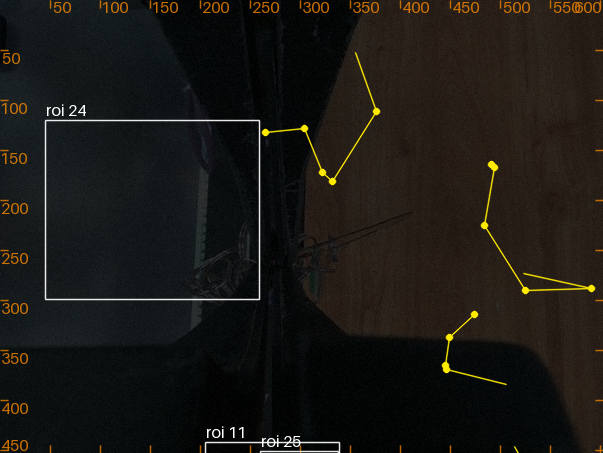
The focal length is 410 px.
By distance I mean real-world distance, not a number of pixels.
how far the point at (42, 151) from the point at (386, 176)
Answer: ~45.6cm
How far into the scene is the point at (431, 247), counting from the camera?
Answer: ~46.5cm
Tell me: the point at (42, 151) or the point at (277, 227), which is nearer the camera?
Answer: The point at (277, 227)
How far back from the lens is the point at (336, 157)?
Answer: ~48.7cm
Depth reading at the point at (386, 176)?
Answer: ~47.9cm
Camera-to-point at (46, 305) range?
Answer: ~49.6cm
